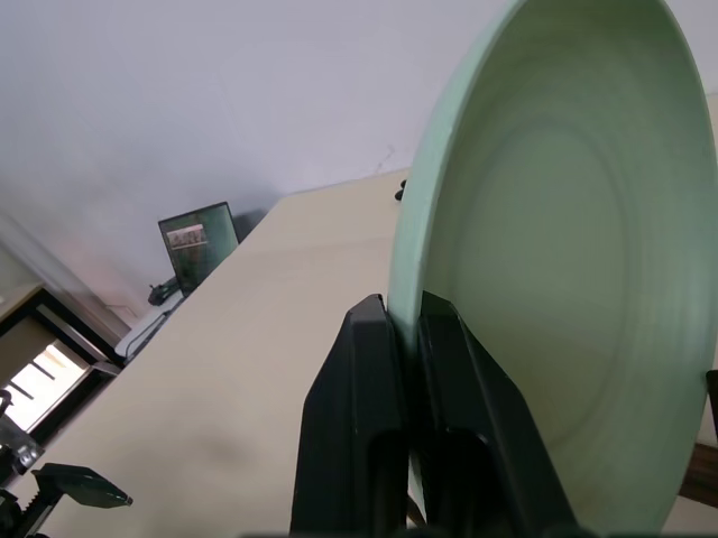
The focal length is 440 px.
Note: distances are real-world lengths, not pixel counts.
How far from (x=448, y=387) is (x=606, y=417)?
0.131 metres

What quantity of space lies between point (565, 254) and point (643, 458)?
0.081 metres

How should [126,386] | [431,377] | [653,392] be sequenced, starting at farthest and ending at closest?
1. [126,386]
2. [653,392]
3. [431,377]

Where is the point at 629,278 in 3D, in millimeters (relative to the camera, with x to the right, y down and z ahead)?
(111, 4, 178)

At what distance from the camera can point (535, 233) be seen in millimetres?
138

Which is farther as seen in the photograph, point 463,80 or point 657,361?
point 657,361

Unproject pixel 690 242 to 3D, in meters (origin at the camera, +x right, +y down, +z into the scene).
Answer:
(0.138, -0.011, 0.180)

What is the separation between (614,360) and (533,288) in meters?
0.062

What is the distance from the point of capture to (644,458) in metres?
0.159

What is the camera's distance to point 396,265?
0.262ft

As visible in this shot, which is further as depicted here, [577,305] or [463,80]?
[577,305]

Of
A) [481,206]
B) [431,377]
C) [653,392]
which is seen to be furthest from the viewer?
[653,392]

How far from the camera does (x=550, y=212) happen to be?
0.142m

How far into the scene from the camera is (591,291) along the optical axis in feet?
0.537

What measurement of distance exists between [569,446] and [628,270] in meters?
0.075

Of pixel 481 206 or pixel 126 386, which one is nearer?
pixel 481 206

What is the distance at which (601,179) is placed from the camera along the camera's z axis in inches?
6.28

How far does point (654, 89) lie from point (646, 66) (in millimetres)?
10

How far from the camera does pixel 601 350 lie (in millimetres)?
169

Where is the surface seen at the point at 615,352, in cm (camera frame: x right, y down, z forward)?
(10.2, 3.3, 17.2)

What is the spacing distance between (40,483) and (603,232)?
1.124 feet

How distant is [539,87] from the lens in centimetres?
12.8

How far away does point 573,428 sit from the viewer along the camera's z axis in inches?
6.16
